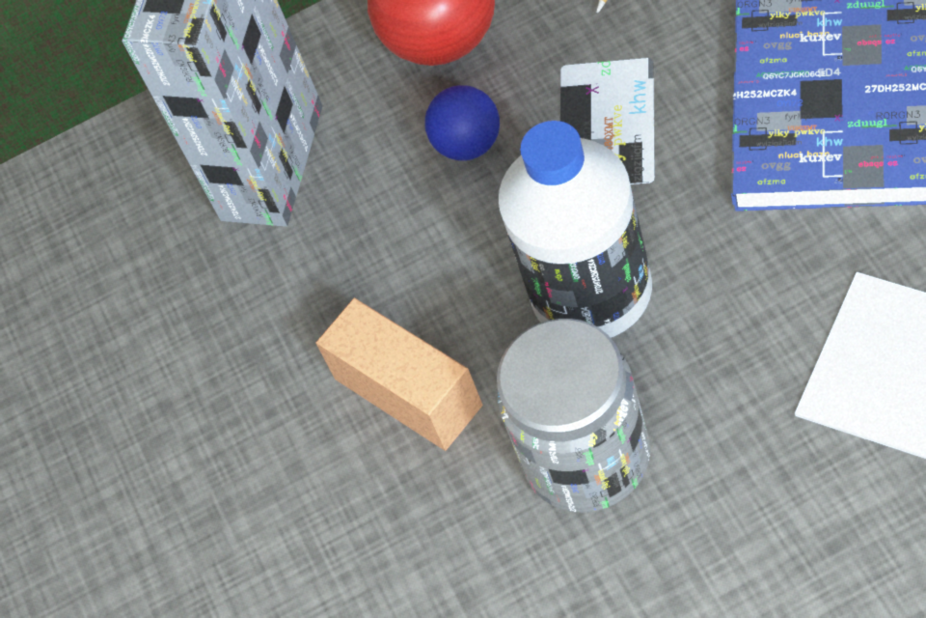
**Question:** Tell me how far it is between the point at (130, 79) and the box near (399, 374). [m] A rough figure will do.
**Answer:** 0.74 m.

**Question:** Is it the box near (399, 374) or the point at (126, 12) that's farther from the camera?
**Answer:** The point at (126, 12).

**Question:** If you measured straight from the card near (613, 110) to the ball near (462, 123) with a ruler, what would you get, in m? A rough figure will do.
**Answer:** 0.09 m.

